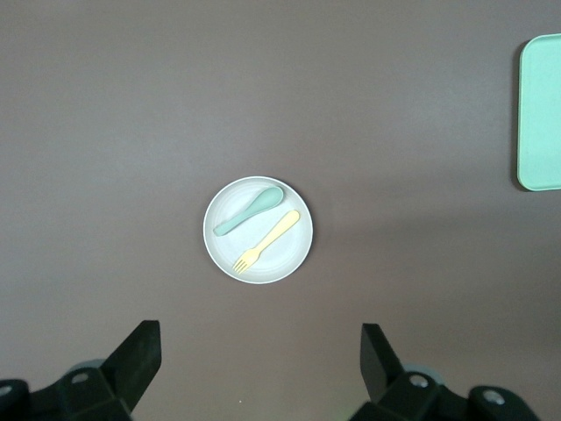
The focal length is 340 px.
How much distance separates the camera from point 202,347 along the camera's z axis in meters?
0.68

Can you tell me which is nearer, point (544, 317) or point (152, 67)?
point (152, 67)

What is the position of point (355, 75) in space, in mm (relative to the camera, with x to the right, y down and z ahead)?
(128, -245, 598)

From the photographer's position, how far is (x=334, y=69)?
59.7cm

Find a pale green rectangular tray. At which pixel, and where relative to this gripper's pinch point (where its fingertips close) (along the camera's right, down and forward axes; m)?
(542, 112), offset (0.470, -0.243, 0.434)

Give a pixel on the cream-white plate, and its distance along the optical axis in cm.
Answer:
(282, 261), 64.1 cm

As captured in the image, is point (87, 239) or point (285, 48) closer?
point (285, 48)

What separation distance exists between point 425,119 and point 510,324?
432 mm

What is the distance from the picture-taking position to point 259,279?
25.21 inches

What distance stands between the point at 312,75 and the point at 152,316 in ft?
1.79

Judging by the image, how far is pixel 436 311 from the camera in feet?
2.15

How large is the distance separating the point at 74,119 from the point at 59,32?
0.489ft

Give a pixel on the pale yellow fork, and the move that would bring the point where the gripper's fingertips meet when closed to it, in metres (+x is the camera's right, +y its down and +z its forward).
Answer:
[266, 240], offset (-0.022, -0.013, 0.469)

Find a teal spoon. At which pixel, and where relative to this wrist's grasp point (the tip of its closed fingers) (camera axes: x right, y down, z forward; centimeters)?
[248, 212], offset (-5.3, -6.5, 45.9)

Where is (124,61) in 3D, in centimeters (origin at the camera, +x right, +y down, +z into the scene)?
(-28.3, -27.1, 59.9)

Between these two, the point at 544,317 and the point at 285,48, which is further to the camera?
the point at 544,317

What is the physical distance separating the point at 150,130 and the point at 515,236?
707 millimetres

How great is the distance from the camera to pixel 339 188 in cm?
62.7

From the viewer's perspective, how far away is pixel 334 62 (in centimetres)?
59.6

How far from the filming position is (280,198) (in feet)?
2.00

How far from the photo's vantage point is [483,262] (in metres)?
0.64
